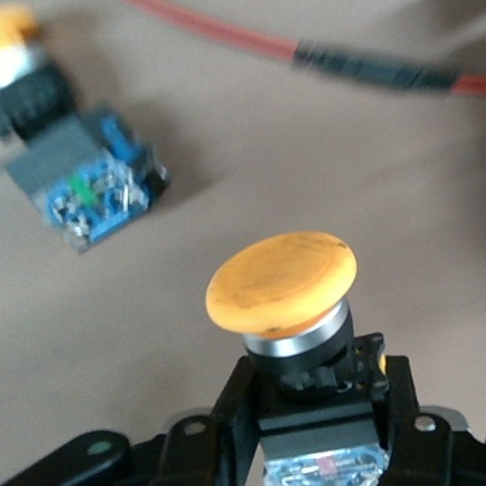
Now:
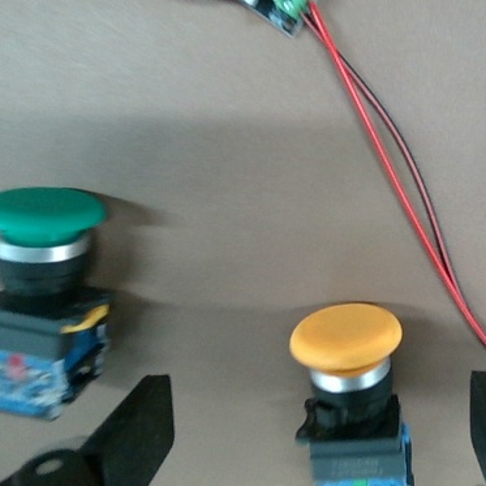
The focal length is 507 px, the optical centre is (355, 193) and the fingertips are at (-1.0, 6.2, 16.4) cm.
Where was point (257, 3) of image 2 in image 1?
out of view
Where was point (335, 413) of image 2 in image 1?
[5, 117]
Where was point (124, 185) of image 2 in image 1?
out of view
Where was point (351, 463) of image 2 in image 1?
[47, 160]
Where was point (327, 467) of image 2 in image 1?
[30, 175]
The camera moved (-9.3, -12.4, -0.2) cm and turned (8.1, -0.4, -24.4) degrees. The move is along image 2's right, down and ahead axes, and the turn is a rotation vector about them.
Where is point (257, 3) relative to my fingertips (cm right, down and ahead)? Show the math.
Same point in image 1: out of view, so can't triangulate
Depth ~ 17.3 cm
Right of the camera = (x - centre x) * depth / focal length = (257 - 355) * 17.3 / 507 = -3.3 cm
Down from the camera = (y - centre y) * depth / focal length = (3 - 193) * 17.3 / 507 = -6.5 cm
From the fingertips = (right, down, depth) - fingertips = (-3.3, -6.5, 17.3) - (-1.0, 6.2, 16.4) = (-2.3, -12.7, 0.9) cm
Between the fingers? no
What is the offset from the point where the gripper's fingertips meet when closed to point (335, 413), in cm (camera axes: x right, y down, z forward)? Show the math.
Same point in image 1: (5, 117)
Lens distortion: small
Without the rotation = (5, 117) rotated by (-8.1, 0.4, 24.4) degrees = (66, 56)
Parallax in y = 56 - 413 = -357 px
Pixels from centre = 56 - 193 = -137 px
Depth = (focal length * move down - pixels from centre * move ahead) / parallax = (507 * (-12.4) - (-137) * (-0.2)) / (-357) = (-6286.8 - 27.4) / (-357) = -6314.2 / (-357) = 17.7 cm
Right of the camera = (x - centre x) * depth / focal length = (335 - 355) * 17.7 / 507 = -0.7 cm
Down from the camera = (y - centre y) * depth / focal length = (413 - 193) * 17.7 / 507 = 7.7 cm
From the fingertips = (right, down, depth) - fingertips = (-0.7, 7.7, 17.7) - (-1.0, 6.2, 16.4) = (0.3, 1.5, 1.3) cm
Between the fingers? maybe
